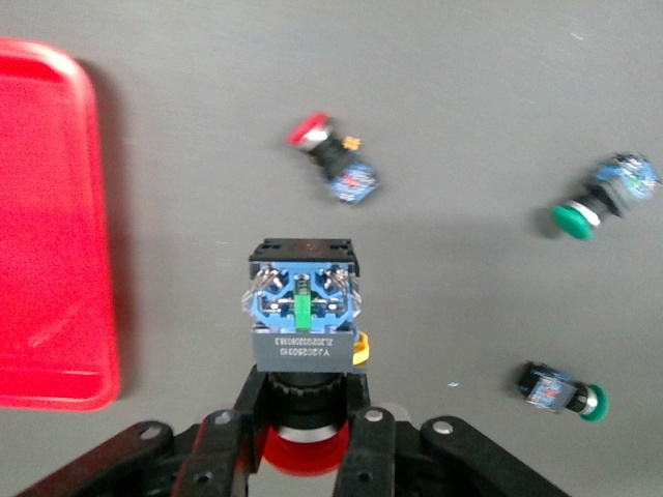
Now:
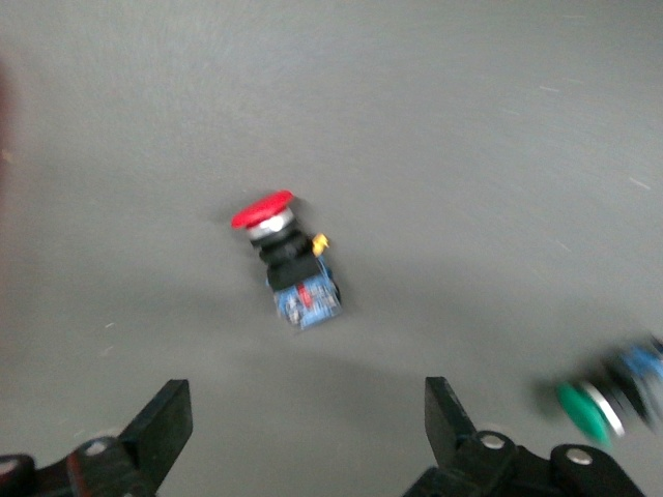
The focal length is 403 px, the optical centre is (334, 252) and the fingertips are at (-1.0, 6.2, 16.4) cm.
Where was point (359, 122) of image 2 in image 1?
[360, 50]
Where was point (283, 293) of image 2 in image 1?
[334, 182]
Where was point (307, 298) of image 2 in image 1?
[352, 182]
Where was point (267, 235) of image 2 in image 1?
[316, 146]
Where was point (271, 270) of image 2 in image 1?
[322, 168]
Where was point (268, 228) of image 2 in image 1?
[316, 138]
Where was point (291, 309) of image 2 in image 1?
[343, 191]
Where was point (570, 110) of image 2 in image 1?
out of view
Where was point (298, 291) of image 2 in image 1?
[345, 178]
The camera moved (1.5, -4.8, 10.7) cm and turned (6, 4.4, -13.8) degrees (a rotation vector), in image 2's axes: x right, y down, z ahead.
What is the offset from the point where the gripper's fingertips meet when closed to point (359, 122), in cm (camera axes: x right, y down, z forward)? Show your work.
In image 1: (360, 50)
Lens distortion: small, but there's too little parallax to triangulate reliably
Depth ≈ 24.1 cm
Right of the camera = (x - centre x) × depth / focal length = (359 - 334) × 24.1 / 403 = 1.5 cm
Down from the camera = (y - centre y) × depth / focal length = (122 - 252) × 24.1 / 403 = -7.8 cm
Offset = (right, down, depth) - fingertips = (1.5, -7.8, 24.1) - (-1.0, 6.2, 16.4) = (2.5, -14.0, 7.7) cm
Would closing now pinch that exact spot? no
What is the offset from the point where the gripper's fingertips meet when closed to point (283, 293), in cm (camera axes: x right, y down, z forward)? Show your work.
In image 1: (334, 182)
Lens distortion: small
Corrected for the turn = (334, 182) rotated by (-6, -4.4, 13.8) degrees = (315, 223)
Shift in y = 223 - 293 = -70 px
Pixels from centre = 223 - 252 = -29 px
Depth = (focal length × move down - pixels from centre × move ahead) / shift = (403 × (-4.8) - (-29) × 10.7) / (-70) = (-1934.4 - (-310.3)) / (-70) = -1624.1 / (-70) = 23.2 cm
Right of the camera = (x - centre x) × depth / focal length = (283 - 334) × 23.2 / 403 = -2.9 cm
Down from the camera = (y - centre y) × depth / focal length = (293 - 252) × 23.2 / 403 = 2.4 cm
Offset = (right, down, depth) - fingertips = (-2.9, 2.4, 23.2) - (-1.0, 6.2, 16.4) = (-1.9, -3.8, 6.8) cm
Would closing now pinch that exact spot? no
